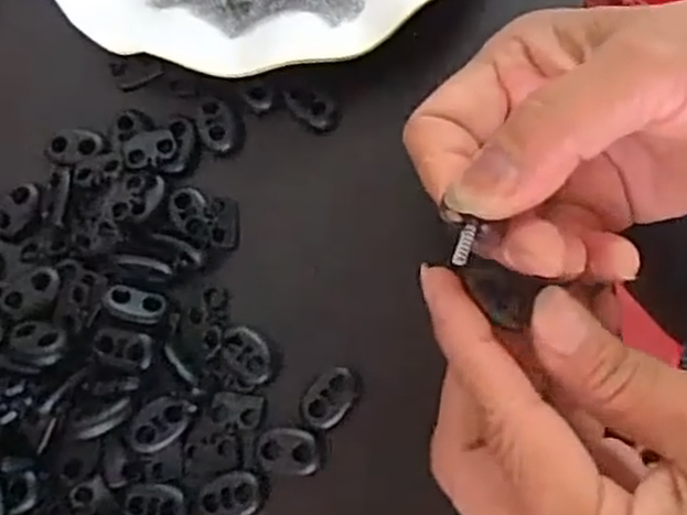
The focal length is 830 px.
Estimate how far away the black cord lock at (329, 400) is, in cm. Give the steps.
Opposite edges: (351, 370), (308, 428)
Real span ≈ 2.4 cm
Span in the image = √((351 − 308)² + (428 − 370)²) = 72 px
Depth = focal length × real span ÷ span in the image = 830 × 2.4 ÷ 72 = 27.7 cm
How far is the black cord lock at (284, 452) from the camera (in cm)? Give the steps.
Opposite edges: (255, 453), (321, 453)
Real span ≈ 2.1 cm
Span in the image = 321 − 255 = 66 px
Depth = focal length × real span ÷ span in the image = 830 × 2.1 ÷ 66 = 26.4 cm
